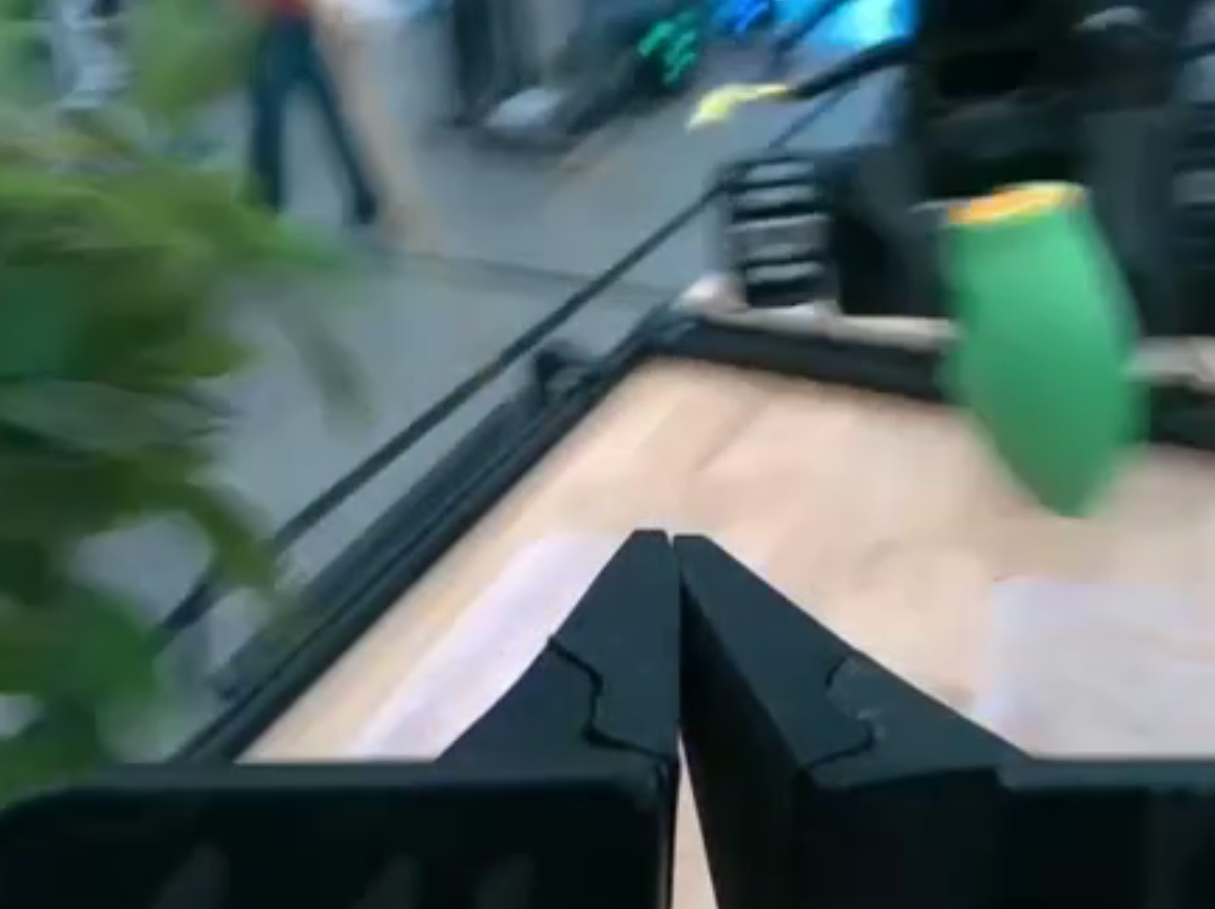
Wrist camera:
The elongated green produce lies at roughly 24.1 centimeters from the camera.
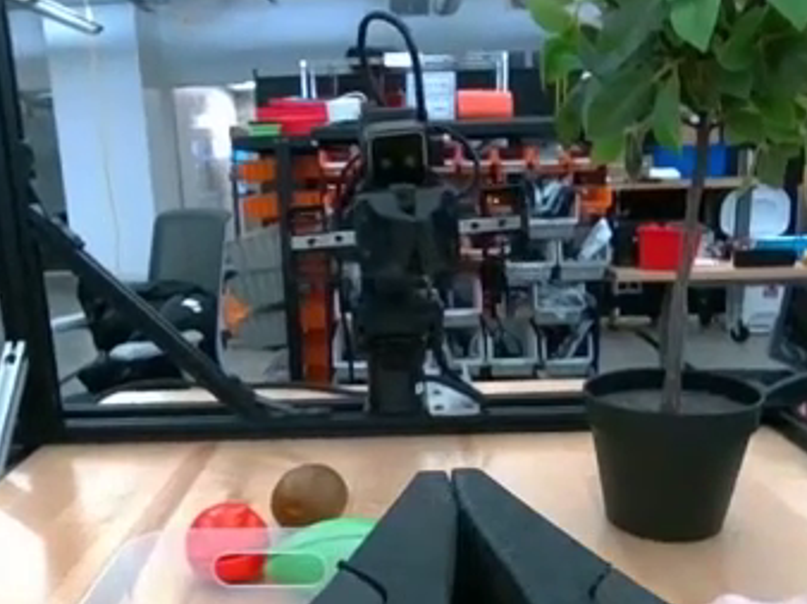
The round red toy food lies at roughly 48.0 centimeters from the camera.
